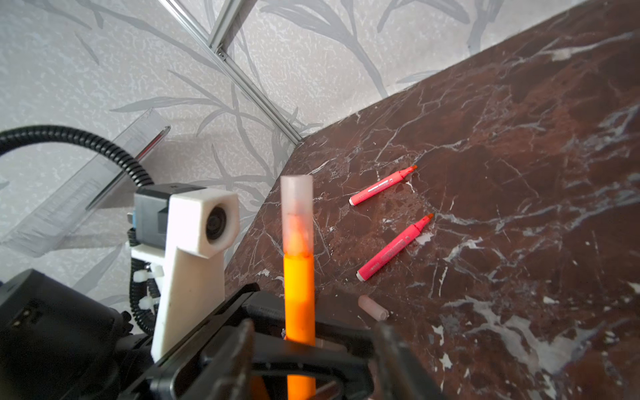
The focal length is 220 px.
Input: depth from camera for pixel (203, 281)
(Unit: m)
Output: The depth is 0.133 m.
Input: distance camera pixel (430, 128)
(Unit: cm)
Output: Roughly 39.1 cm.
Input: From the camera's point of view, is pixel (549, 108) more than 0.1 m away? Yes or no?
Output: Yes
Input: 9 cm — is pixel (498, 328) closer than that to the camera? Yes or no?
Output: No
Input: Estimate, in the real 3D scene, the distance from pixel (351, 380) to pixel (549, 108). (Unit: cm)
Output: Roughly 35.9 cm.
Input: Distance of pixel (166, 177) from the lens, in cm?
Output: 63.6 cm from the camera.
